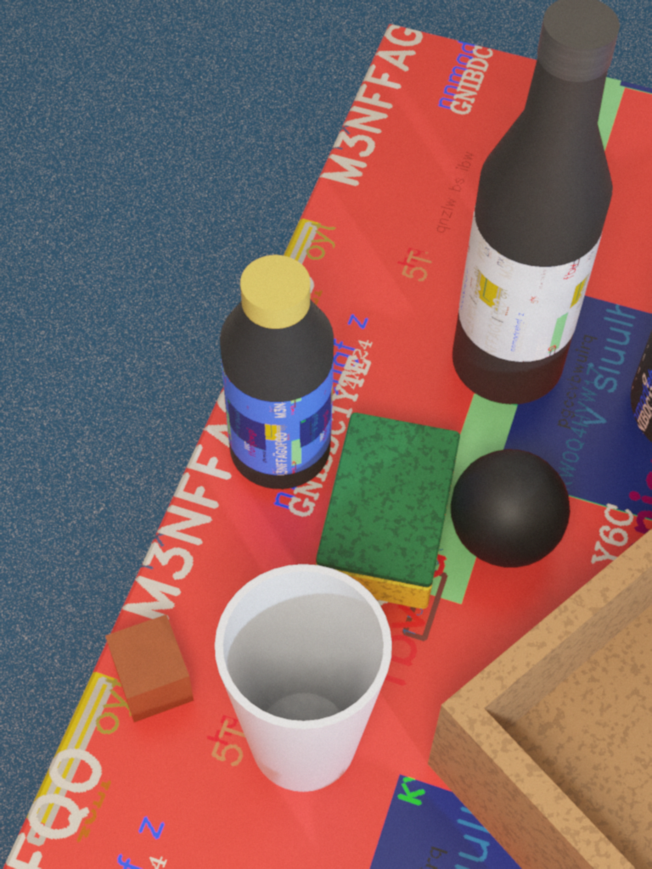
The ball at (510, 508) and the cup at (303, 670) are 4.7 inches apart.
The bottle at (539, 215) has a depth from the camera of 23.7 inches.
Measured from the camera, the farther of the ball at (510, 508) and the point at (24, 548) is the point at (24, 548).
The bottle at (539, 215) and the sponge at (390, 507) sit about 6.1 inches from each other.
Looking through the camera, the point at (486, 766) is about 22.0 inches away.
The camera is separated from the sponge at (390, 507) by 25.9 inches.
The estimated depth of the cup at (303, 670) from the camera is 24.3 inches.
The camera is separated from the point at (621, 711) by 25.0 inches.
